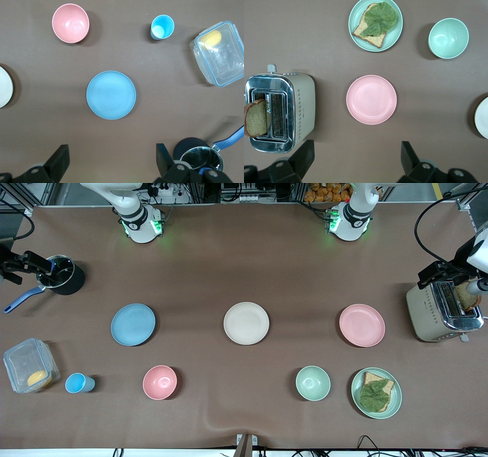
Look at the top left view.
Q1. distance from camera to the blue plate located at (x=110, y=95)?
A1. 0.614 m

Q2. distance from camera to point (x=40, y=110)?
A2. 0.636 m

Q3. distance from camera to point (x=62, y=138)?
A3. 0.654 m

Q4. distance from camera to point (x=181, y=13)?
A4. 0.556 m

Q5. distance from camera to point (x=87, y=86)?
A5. 0.614 m

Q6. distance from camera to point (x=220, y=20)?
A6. 0.554 m

